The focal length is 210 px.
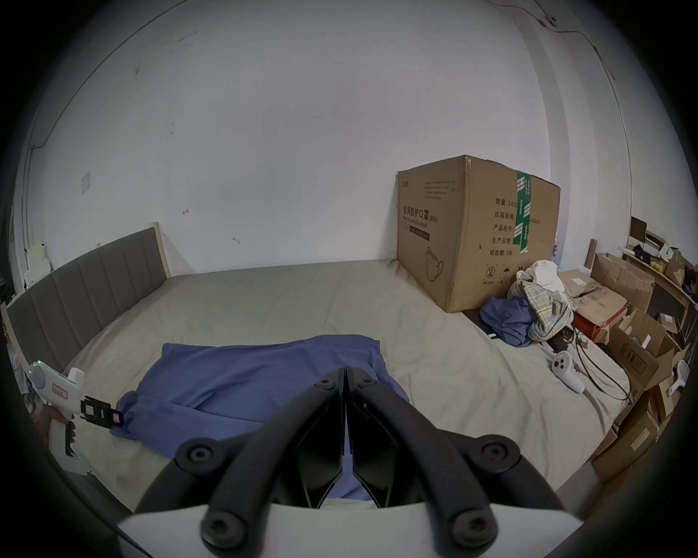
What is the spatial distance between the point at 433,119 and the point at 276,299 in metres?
1.257

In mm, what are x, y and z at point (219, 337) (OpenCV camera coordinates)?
(-391, 173, 527)

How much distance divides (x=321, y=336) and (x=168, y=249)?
129.0 cm

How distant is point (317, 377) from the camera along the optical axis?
15.77 inches

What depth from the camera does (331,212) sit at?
1073 mm

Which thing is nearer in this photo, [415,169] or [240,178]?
[415,169]

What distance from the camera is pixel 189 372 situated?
38.0 cm

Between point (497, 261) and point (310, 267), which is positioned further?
point (310, 267)

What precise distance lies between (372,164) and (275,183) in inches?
20.78

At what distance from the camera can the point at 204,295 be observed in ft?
2.587

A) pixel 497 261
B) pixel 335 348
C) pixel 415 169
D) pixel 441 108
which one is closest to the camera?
pixel 335 348

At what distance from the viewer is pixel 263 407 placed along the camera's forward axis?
13.03 inches

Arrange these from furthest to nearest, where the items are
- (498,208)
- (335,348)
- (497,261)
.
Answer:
(497,261) → (498,208) → (335,348)

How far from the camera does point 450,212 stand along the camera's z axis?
57.7 cm

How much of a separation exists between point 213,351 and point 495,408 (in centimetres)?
67.9

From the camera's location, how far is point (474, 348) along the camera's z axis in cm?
46.5

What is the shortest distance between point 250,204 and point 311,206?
13.44 inches

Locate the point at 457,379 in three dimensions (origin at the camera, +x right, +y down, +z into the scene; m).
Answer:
(0.239, 0.219, 0.381)

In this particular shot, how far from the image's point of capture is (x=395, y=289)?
31.75 inches

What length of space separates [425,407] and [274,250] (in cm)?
105.5

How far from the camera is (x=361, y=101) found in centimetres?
83.6

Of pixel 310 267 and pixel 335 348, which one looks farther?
pixel 310 267

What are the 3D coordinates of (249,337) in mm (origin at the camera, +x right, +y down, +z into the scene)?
(-286, 166, 538)
